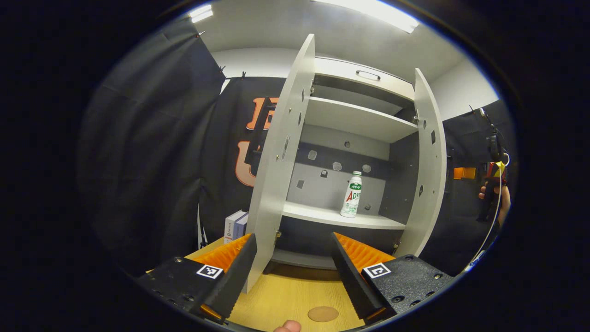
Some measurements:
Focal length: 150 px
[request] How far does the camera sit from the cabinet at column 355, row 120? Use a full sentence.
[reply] From the lens, the cabinet at column 355, row 120 is about 55.6cm away.
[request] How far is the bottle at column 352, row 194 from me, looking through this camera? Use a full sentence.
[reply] From the look of it, the bottle at column 352, row 194 is 51.1cm from the camera.
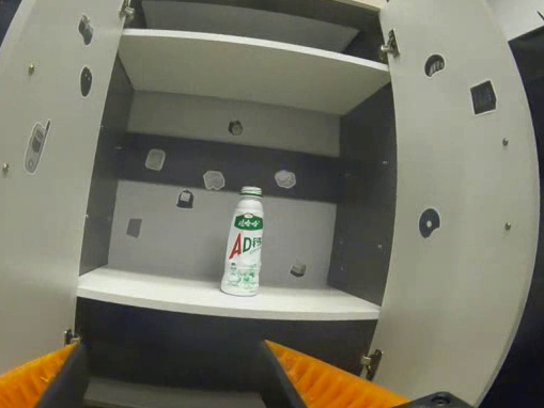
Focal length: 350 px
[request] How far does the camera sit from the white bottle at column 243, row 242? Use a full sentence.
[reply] From the lens, the white bottle at column 243, row 242 is about 54.5cm away.
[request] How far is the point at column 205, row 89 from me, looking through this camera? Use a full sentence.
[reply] From the look of it, the point at column 205, row 89 is 68.3cm from the camera.
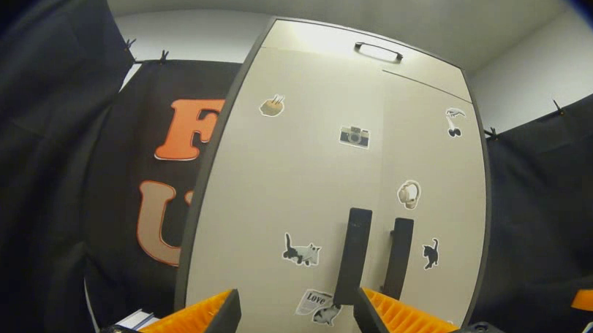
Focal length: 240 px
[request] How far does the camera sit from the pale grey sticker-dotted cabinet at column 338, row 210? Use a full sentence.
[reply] From the lens, the pale grey sticker-dotted cabinet at column 338, row 210 is about 33.0cm away.
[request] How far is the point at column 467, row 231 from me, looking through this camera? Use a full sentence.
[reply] From the look of it, the point at column 467, row 231 is 33.1cm from the camera.
